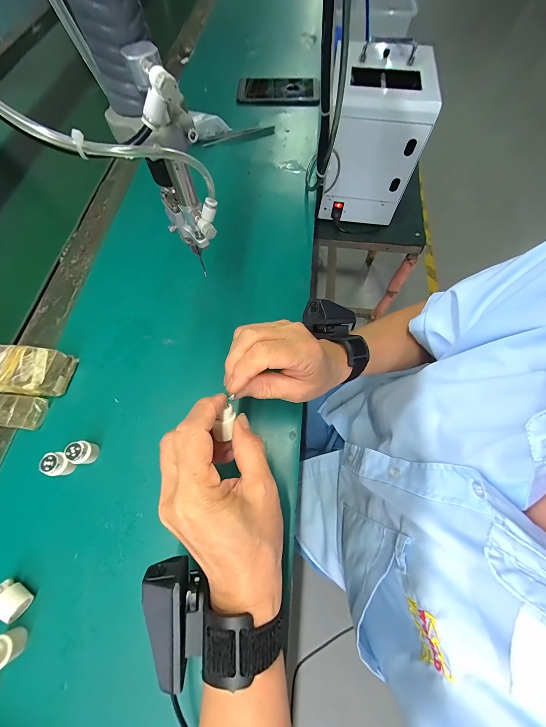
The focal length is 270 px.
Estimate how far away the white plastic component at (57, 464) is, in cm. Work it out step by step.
Edges: (38, 467), (76, 466)
True size ≈ 3.7 cm
Apparent size = √((76 - 38)² + (467 - 466)²) = 38 px
Depth = focal length × true size / apparent size = 270 × 3.7 / 38 = 26.3 cm
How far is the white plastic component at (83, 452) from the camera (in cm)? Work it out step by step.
Edges: (63, 452), (99, 452)
True size ≈ 3.6 cm
Apparent size = 99 - 63 = 36 px
Depth = focal length × true size / apparent size = 270 × 3.6 / 36 = 27.0 cm
